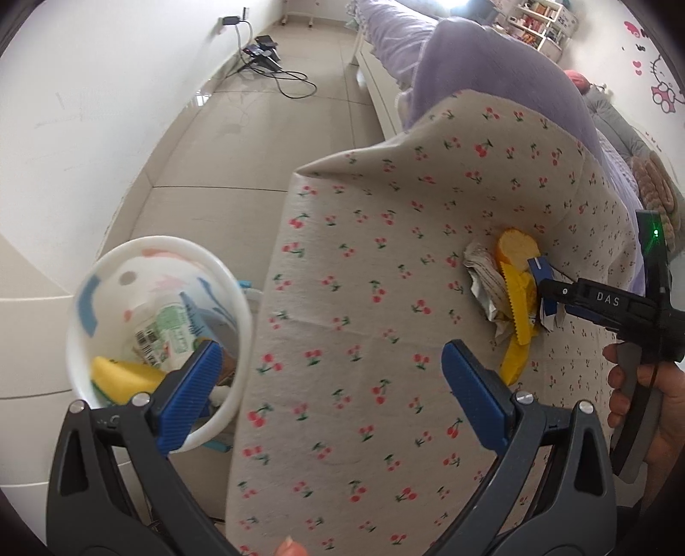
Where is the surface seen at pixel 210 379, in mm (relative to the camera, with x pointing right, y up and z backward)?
(-48, -44, -91)

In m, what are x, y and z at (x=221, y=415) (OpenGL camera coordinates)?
(-0.078, -0.105, -0.155)

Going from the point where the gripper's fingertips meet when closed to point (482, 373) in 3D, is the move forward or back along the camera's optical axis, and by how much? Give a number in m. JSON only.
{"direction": "back", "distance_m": 0.054}

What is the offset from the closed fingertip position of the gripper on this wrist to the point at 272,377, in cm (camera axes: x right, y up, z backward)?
(-4.0, -3.8, -3.3)

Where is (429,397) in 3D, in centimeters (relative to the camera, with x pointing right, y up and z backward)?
(7.6, -10.0, -17.7)

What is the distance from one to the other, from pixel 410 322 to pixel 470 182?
143 mm

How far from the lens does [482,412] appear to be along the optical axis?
66 mm

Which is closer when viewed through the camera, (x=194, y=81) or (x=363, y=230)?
(x=363, y=230)

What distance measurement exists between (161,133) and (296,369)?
771 millimetres

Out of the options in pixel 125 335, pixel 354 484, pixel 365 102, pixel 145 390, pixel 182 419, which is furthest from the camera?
pixel 365 102

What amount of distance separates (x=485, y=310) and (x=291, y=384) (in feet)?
0.579

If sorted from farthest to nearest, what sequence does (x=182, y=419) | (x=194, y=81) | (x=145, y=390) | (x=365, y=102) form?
(x=365, y=102), (x=194, y=81), (x=145, y=390), (x=182, y=419)

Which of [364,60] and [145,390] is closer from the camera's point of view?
[145,390]

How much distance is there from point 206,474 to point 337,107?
121.2 cm

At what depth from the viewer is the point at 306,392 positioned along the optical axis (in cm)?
16.4

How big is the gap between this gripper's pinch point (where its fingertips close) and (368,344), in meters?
0.068

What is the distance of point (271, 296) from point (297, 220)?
71 millimetres

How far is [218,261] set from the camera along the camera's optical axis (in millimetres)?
208

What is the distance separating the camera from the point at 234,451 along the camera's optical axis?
5.47 inches

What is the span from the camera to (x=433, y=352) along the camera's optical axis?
195mm

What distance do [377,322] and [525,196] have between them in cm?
19.4

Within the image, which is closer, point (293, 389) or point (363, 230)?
point (293, 389)

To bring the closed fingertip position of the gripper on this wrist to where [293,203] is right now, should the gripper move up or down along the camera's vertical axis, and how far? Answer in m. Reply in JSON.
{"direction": "up", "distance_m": 0.095}

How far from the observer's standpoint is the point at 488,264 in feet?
0.737

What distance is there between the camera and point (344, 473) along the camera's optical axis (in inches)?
5.58

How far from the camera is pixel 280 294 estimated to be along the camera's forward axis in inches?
7.55

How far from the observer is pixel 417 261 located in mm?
231
